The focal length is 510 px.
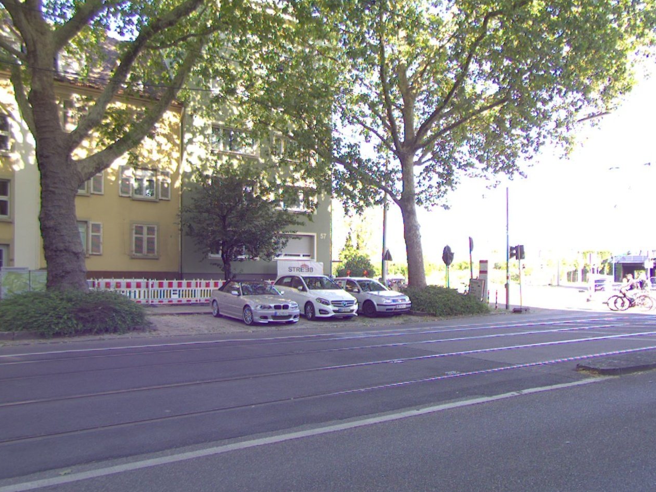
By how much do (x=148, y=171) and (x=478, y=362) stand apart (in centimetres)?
2329

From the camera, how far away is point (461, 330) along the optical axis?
12.8m

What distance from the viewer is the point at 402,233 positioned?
75.5 ft

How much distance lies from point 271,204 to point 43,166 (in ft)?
57.3

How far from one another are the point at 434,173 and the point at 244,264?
1172 cm

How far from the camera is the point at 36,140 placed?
13.7 m

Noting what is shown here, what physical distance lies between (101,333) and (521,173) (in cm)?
2164

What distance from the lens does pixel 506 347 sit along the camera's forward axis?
9957 millimetres

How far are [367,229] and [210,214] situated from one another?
39.3 metres

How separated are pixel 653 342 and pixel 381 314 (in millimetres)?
9449

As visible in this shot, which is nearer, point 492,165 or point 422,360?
point 422,360

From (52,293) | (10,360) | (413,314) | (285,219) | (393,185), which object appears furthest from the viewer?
(285,219)

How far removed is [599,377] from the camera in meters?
7.19

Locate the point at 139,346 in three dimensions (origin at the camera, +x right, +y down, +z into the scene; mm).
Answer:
(-3582, 1835, 9478)

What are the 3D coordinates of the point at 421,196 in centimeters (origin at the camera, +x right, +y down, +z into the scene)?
(485, -244, 2693)

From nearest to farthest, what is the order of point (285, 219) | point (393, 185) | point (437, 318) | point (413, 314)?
1. point (437, 318)
2. point (413, 314)
3. point (393, 185)
4. point (285, 219)

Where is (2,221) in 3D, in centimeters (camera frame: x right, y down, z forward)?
(-1491, -108, 2285)

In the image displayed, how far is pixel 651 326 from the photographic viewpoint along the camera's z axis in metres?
14.2

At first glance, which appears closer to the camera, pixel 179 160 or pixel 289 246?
pixel 179 160

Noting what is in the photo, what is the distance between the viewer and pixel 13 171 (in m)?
23.2

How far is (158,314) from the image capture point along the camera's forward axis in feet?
55.3

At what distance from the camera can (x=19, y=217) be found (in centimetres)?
2323

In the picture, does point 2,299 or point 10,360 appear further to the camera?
point 2,299
